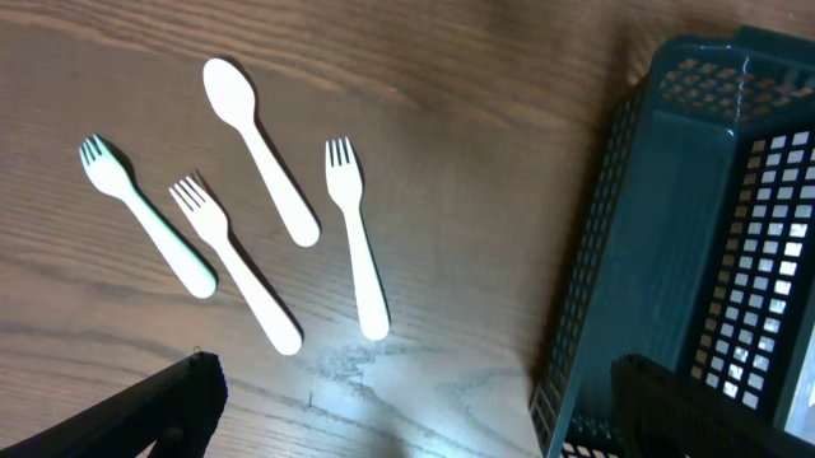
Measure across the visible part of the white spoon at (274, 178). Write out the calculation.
True size ~ 16.3 cm
Endpoints: (214, 58), (308, 246)
Size in the image = sqrt((308 - 214)**2 + (246 - 58)**2) = 210 px
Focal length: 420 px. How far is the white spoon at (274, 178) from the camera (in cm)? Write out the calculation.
Distance = focal length * true size / size in the image = 420 * 16.3 / 210 = 32.6 cm
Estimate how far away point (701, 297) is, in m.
0.32
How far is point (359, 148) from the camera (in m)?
0.33
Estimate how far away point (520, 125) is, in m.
0.32
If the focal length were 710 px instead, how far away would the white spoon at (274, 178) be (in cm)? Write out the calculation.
Distance = focal length * true size / size in the image = 710 * 16.3 / 210 = 55.1 cm
